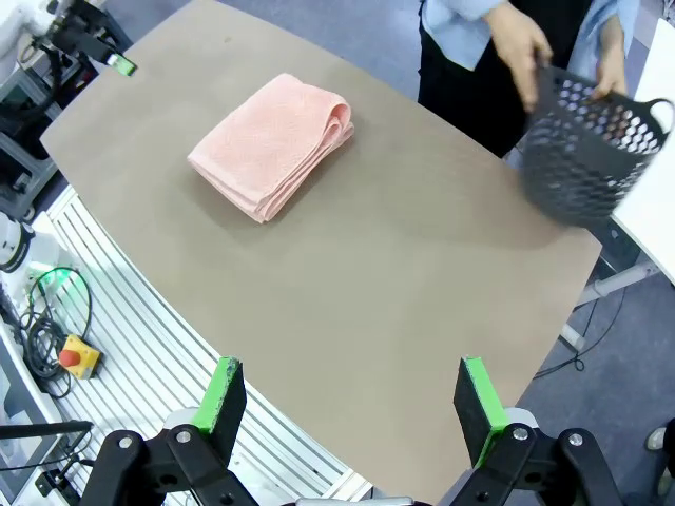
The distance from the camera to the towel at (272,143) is 0.63 m.
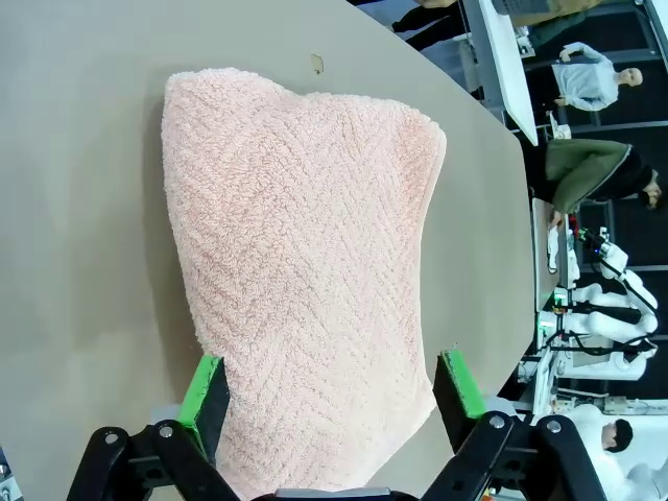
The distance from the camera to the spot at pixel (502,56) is 1.02 m.
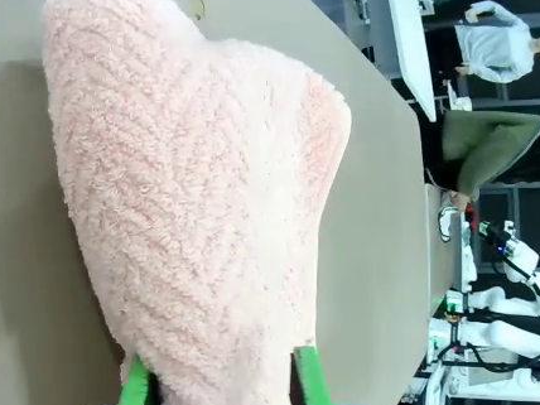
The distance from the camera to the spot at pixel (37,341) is 0.17 m.
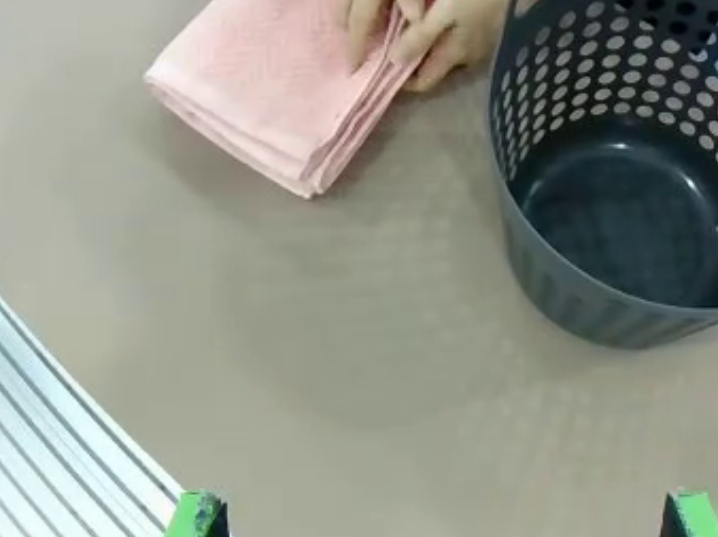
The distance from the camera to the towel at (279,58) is 0.64 m.
